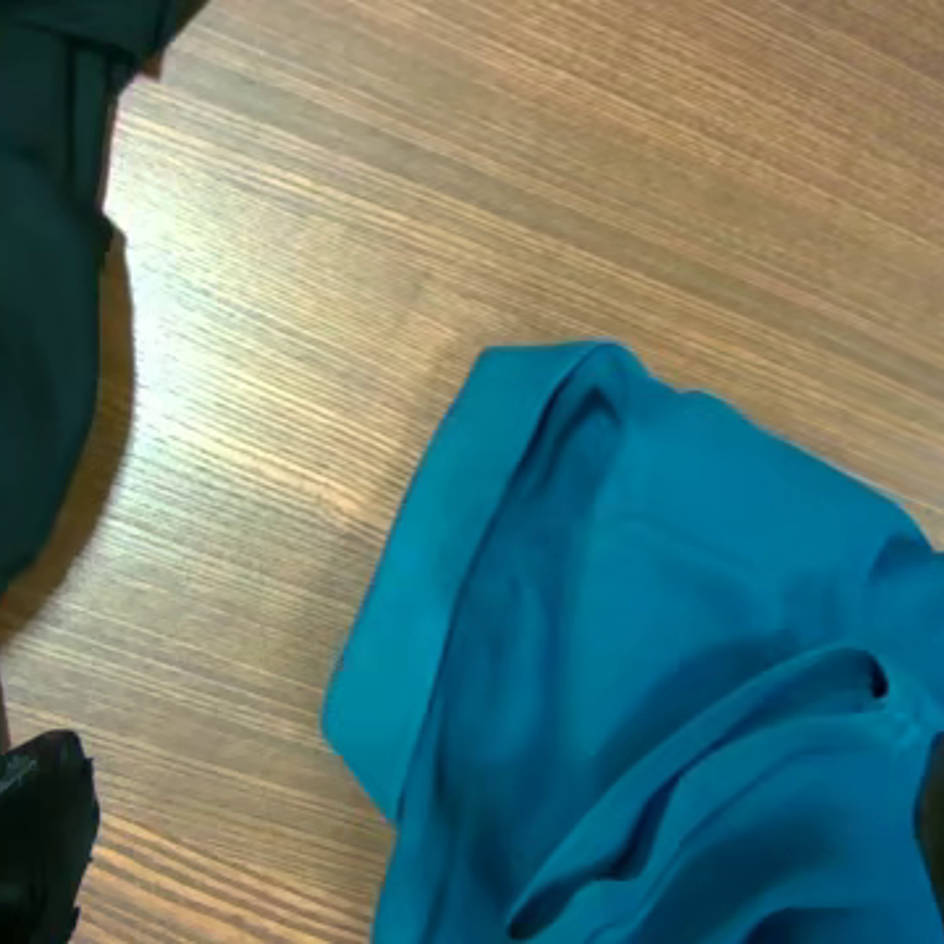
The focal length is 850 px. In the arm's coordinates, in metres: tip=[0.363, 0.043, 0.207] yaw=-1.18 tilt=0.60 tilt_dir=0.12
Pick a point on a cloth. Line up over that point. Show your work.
Cloth: at (672, 651)
Spot straight below the gripper: (404, 638)
Gap right in the image ≈ 0.099 m
Gap up in the image ≈ -0.005 m
Image right, in the arm's axes = (cos(yaw), sin(yaw)) = (cos(-1.18), sin(-1.18)) = (0.381, -0.925)
Image up, in the arm's axes = (-sin(yaw), cos(yaw)) = (0.925, 0.381)
Move = gap right × image right + gap up × image up = 0.099 × (0.381, -0.925) + (-0.005) × (0.925, 0.381) = (0.033, -0.093) m
Goal = tip + move = (0.363, 0.043) + (0.033, -0.093) = (0.396, -0.050) m
Length of the move = √(0.033² + (-0.093)²) = 0.099 m
Lined up before the move (within 0.02 m)? 0.099 ≥ 0.02, so no
